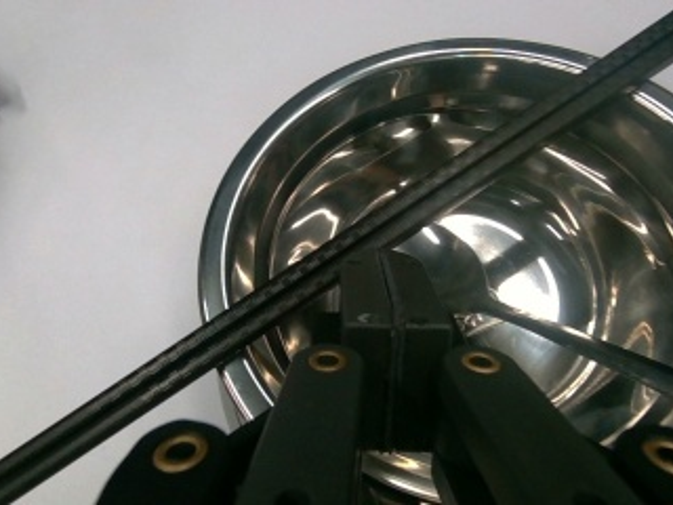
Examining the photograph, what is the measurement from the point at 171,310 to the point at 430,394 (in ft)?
0.399

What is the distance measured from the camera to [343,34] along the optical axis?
0.231 m

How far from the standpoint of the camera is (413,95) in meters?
0.149

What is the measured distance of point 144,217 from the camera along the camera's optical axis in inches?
7.55

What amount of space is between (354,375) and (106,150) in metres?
0.196

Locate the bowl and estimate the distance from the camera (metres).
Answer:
[560, 156], 0.143 metres

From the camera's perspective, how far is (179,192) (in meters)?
0.196

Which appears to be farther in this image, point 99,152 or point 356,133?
point 99,152

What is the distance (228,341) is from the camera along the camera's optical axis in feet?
0.290

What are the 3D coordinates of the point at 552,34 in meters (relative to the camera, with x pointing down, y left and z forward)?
(-0.102, -0.101, 0.213)

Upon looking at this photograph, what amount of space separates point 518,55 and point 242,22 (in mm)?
165

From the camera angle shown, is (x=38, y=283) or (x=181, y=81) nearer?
(x=38, y=283)

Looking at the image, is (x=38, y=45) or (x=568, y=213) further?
(x=38, y=45)

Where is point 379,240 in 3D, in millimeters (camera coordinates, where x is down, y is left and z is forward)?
(-3, -10, 105)

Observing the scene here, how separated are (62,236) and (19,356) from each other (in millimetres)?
52

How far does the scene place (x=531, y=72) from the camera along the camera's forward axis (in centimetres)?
14.0

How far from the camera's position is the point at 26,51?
0.853 ft

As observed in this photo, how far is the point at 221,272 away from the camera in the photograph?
11.6 centimetres

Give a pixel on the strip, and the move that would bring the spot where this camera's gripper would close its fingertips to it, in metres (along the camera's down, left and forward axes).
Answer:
[202, 341], offset (0.011, 0.033, -0.025)
